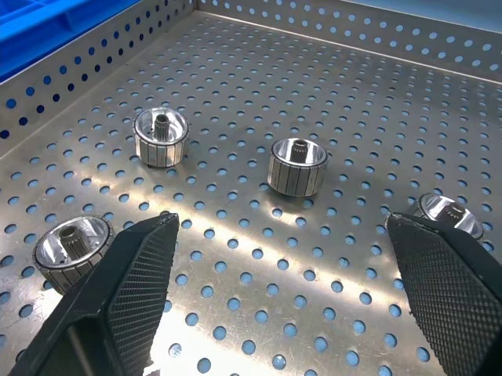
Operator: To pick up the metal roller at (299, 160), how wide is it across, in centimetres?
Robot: Roughly 3.5 centimetres.
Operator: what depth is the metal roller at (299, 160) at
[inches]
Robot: Depth: 8.0 inches.
